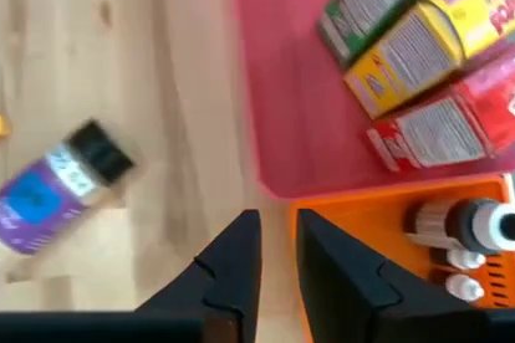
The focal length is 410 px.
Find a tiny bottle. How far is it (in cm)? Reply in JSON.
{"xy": [46, 196], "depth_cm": 25.2}
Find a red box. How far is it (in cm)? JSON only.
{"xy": [462, 127], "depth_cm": 21.3}
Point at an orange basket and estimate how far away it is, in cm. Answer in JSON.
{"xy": [367, 214], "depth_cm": 31.7}
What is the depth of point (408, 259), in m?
0.316
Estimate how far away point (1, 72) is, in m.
0.305
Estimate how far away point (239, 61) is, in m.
0.327
